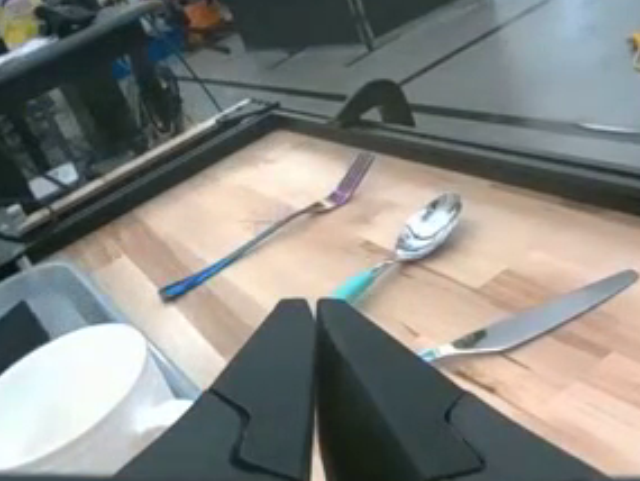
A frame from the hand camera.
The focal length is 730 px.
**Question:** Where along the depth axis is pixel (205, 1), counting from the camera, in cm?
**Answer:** Roughly 406.4 cm.

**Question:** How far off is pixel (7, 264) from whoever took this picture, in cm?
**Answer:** Depth: 69.8 cm.

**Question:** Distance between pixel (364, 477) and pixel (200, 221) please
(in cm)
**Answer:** 59.8 cm or so.

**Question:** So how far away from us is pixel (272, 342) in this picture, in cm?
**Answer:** Somewhere near 8.9 cm.

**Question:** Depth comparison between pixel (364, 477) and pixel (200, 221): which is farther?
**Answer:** Pixel (200, 221), by depth.

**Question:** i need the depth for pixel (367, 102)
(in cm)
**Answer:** About 70.1 cm.

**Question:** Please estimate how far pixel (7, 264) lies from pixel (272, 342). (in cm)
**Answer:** 68.2 cm or so.

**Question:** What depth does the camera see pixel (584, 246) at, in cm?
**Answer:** Pixel (584, 246) sits about 42.8 cm away.

